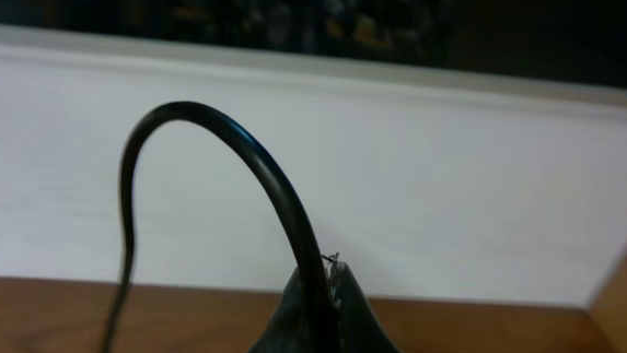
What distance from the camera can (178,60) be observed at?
413mm

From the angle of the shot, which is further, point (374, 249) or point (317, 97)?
point (374, 249)

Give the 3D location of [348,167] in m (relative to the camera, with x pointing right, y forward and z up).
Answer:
(0.047, 0.478, 0.012)

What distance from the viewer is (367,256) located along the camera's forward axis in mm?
562

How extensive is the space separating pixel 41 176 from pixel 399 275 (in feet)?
1.784

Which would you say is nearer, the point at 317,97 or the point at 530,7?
the point at 317,97

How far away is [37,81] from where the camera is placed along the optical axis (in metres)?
0.408

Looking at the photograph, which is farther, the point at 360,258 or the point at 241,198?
the point at 360,258

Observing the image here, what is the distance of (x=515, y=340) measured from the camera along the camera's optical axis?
0.572m

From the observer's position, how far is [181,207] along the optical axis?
19.72 inches

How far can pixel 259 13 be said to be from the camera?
55.8 cm

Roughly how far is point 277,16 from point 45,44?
0.314 meters

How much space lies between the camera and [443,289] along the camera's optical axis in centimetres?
60.8

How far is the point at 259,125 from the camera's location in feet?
1.454

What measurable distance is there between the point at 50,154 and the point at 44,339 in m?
0.256

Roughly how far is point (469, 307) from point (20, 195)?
28.12 inches

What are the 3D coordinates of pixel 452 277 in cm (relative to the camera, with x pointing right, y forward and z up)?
(23.2, 59.4, -16.8)

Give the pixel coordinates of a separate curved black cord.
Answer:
(264, 167)
